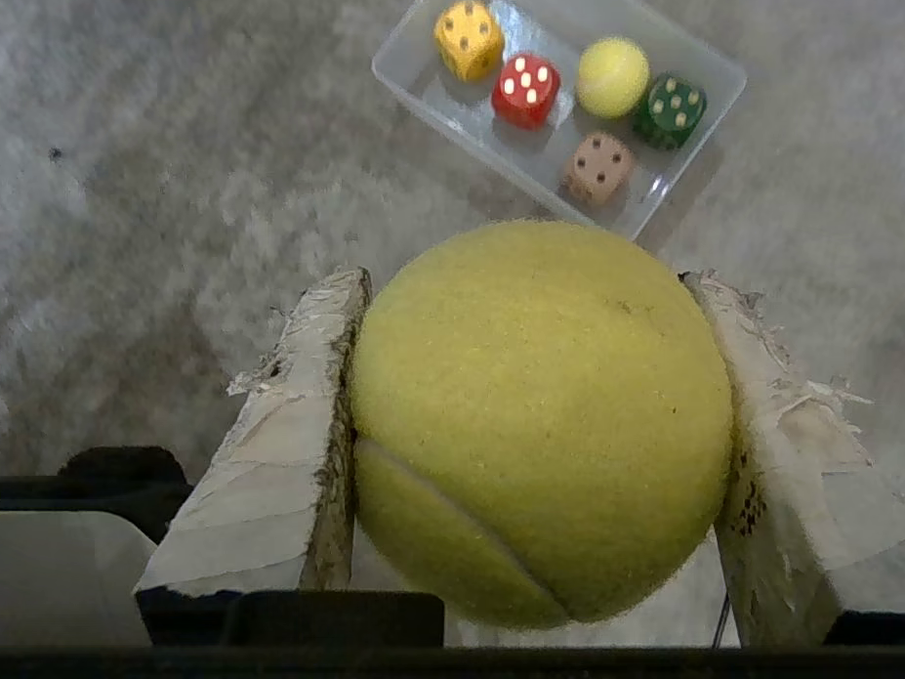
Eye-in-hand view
Is the x-value of the yellow die at pixel (467, 27) larger than that of the dark green die at pixel (667, 113) in the image?

no

If this photo were mirrored by mistake, on which side of the dark green die at pixel (667, 113) would the yellow die at pixel (467, 27) appear, left or right?

right

